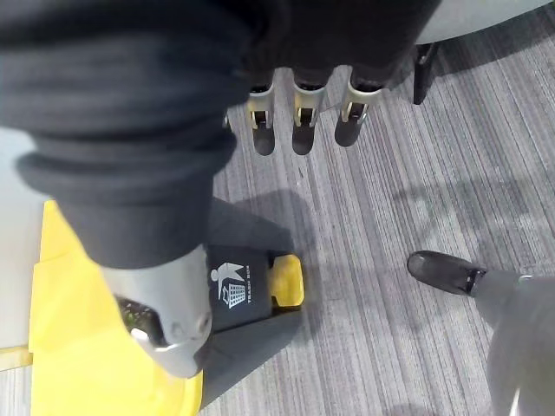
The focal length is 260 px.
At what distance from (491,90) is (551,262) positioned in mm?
354

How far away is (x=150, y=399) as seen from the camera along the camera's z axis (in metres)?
0.255

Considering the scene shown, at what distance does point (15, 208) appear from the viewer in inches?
17.45

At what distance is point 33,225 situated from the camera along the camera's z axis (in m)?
0.460

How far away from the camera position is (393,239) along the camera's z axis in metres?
0.562

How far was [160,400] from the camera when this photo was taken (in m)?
0.253

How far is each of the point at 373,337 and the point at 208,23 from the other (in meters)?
0.619

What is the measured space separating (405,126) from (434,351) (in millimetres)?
473

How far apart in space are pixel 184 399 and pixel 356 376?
1.373ft

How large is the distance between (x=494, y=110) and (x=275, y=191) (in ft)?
1.644

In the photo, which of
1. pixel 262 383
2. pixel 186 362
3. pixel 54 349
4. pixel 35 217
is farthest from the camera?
pixel 262 383

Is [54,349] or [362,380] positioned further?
[362,380]

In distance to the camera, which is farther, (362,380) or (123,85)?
(362,380)

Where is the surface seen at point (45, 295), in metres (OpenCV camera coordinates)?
(-0.336, 0.117, 0.392)

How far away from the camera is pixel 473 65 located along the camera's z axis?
563 millimetres

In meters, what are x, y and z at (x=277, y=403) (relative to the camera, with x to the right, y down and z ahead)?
(0.017, 0.427, 0.605)

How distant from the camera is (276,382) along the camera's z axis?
61.4 centimetres

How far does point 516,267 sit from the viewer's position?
0.467m

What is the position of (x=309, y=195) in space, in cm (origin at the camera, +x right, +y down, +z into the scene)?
(10.0, -5.8, 66.9)

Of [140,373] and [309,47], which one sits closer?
[309,47]

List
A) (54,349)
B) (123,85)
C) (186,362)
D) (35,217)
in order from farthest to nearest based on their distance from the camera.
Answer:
(35,217) → (54,349) → (186,362) → (123,85)

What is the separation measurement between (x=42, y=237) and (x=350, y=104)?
1.777ft

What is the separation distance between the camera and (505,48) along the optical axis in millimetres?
542
